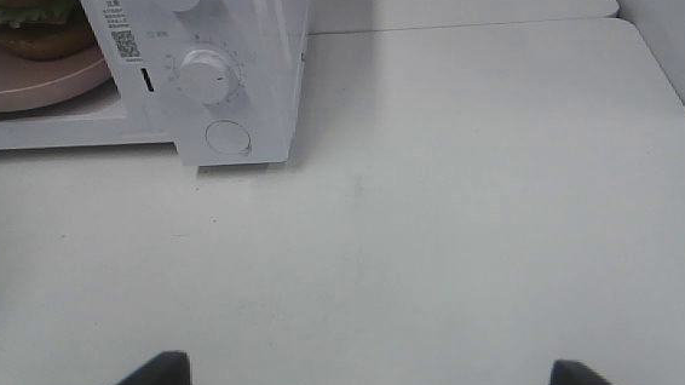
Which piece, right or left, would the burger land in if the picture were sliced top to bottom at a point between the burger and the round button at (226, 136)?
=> left
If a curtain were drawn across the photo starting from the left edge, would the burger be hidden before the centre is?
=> yes
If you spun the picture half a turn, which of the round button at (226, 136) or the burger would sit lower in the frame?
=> the burger
